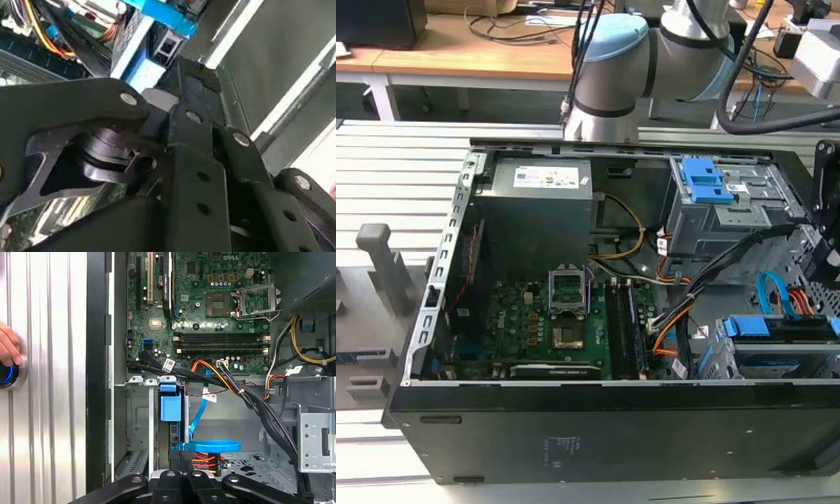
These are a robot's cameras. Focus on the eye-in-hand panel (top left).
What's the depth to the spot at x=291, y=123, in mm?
222mm

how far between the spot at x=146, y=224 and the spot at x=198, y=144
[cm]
3.7cm

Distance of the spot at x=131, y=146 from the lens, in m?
0.110m

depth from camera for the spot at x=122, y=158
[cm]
11.0cm

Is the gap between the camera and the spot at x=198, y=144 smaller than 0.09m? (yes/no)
no

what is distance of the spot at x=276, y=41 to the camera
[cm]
30.1cm

